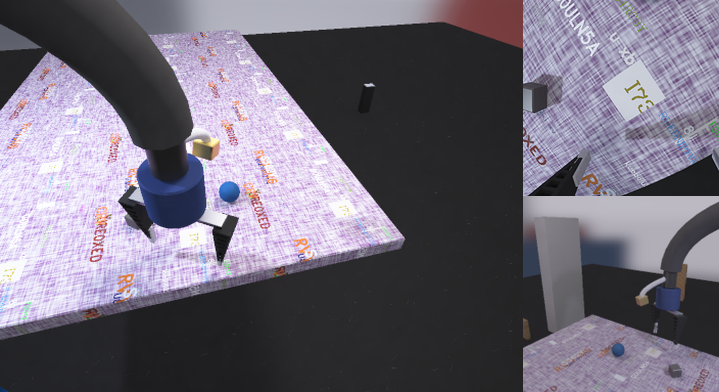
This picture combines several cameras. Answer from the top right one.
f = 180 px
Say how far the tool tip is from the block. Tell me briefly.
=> It measures 12.4 cm.
